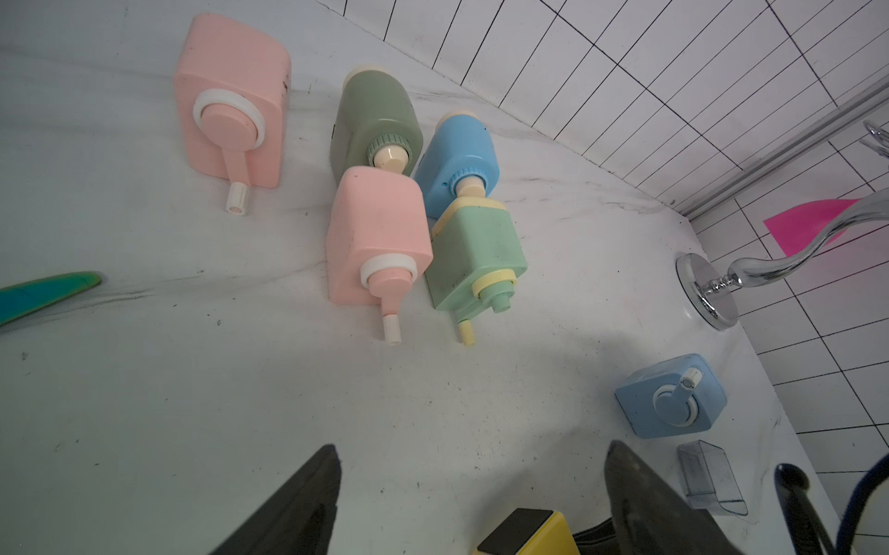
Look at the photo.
To line the gripper up with the bright blue sharpener at [671, 397], it needs to move 8 inches right.
To line the gripper up with the pink sharpener at [233, 72], it needs to move 5 inches left.
Counting only the direction the gripper points, the pink sharpener at [233, 72] is ahead of the jaw tips by 6 inches.
In the pointing direction, the distance still to close between the jaws and the bright blue sharpener at [671, 397] is 6 inches.
